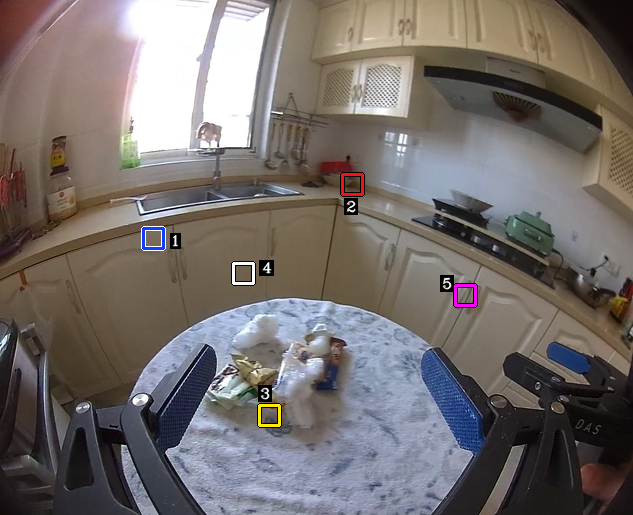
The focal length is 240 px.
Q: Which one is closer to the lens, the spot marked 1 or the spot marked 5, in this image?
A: The spot marked 1, it seems.
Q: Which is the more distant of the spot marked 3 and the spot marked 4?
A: The spot marked 4.
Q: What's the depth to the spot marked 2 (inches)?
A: Estimated at 72.5 inches.
